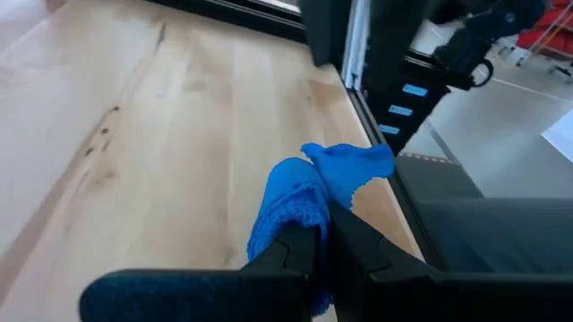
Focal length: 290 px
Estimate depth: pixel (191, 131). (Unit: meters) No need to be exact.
0.23 m or so.
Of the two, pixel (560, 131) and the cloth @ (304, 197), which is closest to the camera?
The cloth @ (304, 197).
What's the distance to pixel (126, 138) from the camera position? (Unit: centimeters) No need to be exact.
Around 20 cm.
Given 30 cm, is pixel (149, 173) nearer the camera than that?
Yes.
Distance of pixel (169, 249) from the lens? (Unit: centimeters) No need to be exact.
16 cm or so.
